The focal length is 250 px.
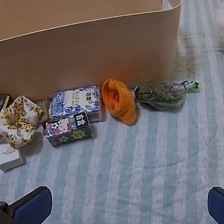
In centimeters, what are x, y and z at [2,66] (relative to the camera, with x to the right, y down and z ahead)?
(-14.1, -6.0, 30.0)

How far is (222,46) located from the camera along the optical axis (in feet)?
1.295

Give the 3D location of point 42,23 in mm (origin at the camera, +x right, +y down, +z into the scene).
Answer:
(-137, -173, 457)

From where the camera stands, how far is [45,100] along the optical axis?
34.8 cm

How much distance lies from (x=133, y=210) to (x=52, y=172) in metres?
0.105

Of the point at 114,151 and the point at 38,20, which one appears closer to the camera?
the point at 114,151

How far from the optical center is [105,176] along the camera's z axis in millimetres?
271

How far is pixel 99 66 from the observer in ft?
1.037

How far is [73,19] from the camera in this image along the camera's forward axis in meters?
0.457

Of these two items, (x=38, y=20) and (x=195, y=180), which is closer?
(x=195, y=180)

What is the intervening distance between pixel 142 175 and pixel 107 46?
0.508 ft

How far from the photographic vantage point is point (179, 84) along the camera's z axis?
1.091ft

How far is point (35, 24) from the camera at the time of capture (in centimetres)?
45.7

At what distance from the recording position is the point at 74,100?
12.53 inches

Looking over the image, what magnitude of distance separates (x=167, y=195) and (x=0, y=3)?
0.416 meters

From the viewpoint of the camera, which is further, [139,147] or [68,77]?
[68,77]

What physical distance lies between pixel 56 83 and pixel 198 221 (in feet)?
0.798
